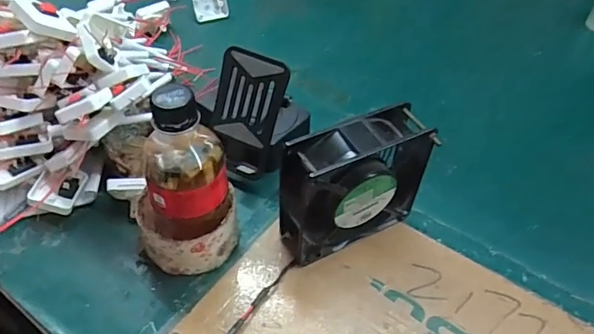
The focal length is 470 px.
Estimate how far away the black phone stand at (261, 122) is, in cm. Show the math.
Edges: (223, 55), (279, 165)
Actual size ≈ 12.3 cm
Size in pixels = sqrt((279 - 223)^2 + (165 - 55)^2) = 123 px
Distance = focal length * actual size / size in pixels = 470 * 12.3 / 123 = 47.0 cm
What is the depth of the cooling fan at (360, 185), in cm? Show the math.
Edges: (279, 216), (441, 142)
Actual size ≈ 15.1 cm
Size in pixels = sqrt((441 - 279)^2 + (216 - 142)^2) = 178 px
Distance = focal length * actual size / size in pixels = 470 * 15.1 / 178 = 39.9 cm
